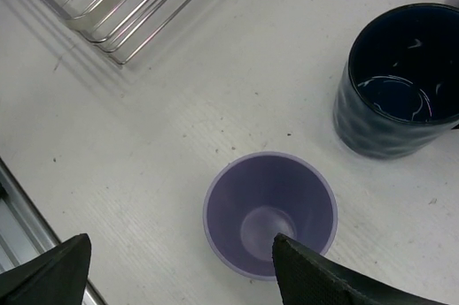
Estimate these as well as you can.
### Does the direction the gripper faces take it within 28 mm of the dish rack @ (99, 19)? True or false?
false

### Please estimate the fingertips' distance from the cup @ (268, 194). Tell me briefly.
153 mm away.

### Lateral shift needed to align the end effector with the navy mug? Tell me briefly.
Around 186 mm right.

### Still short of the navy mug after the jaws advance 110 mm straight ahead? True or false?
true

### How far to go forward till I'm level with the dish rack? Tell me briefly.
The dish rack: 202 mm.

